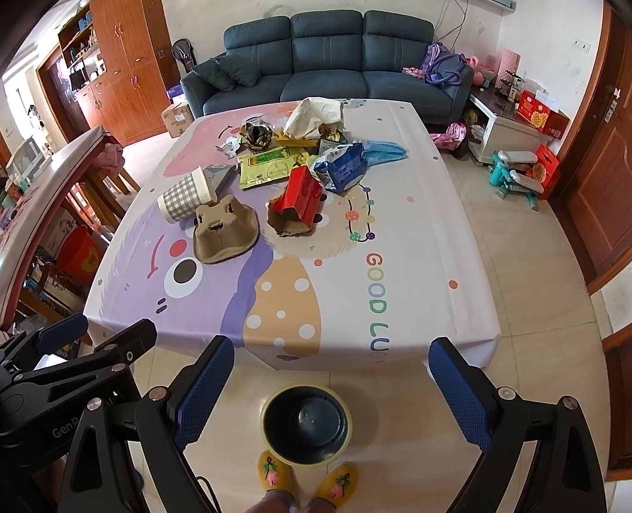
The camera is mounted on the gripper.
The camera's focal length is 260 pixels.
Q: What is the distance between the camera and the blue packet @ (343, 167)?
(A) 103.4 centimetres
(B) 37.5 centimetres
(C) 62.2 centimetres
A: B
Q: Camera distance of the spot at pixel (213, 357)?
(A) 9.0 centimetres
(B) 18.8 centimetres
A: A
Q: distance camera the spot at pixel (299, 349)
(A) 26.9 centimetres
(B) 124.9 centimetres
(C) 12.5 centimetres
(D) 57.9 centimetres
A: A
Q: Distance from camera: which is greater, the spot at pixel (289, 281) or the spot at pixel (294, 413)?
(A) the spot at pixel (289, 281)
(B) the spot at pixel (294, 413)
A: B
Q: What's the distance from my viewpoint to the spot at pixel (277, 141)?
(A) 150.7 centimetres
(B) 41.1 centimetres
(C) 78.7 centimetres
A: B
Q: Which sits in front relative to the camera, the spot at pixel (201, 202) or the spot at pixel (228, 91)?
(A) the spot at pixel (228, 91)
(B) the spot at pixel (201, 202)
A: B
